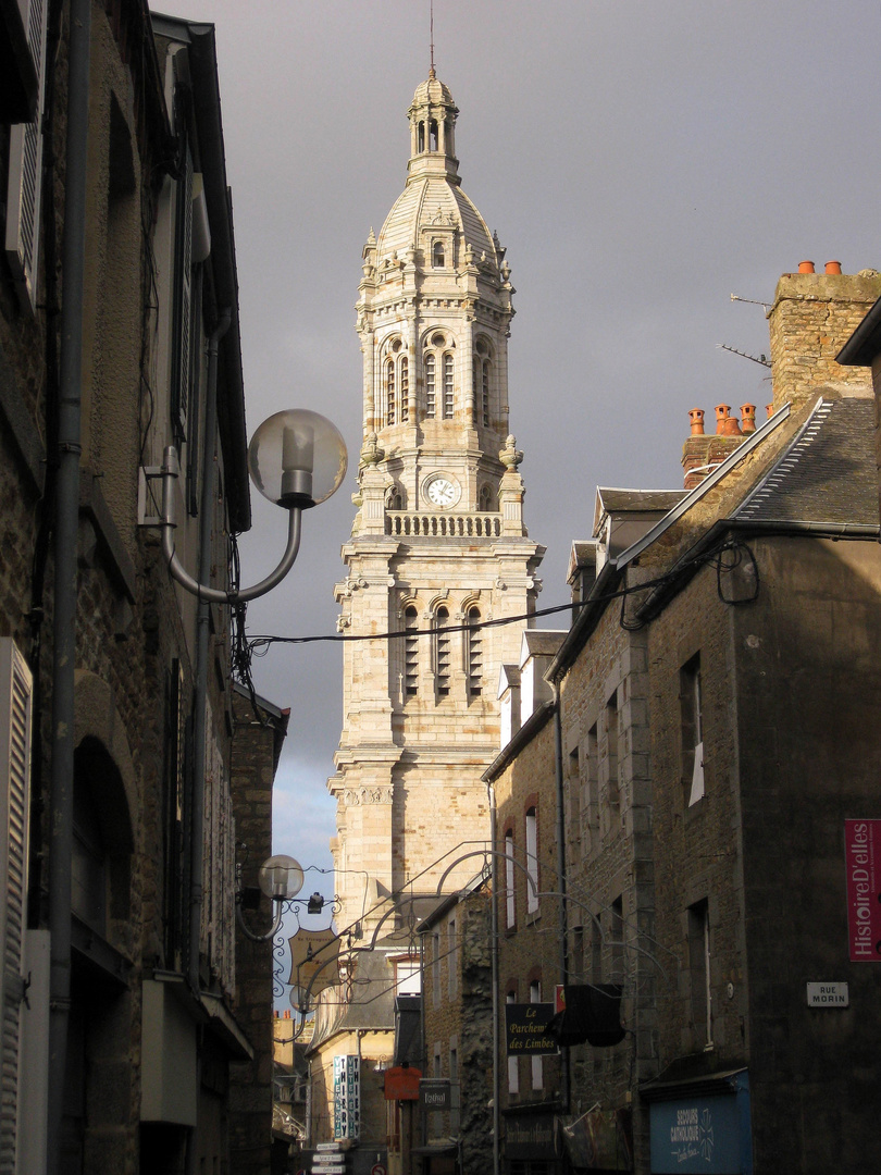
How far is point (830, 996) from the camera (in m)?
14.797
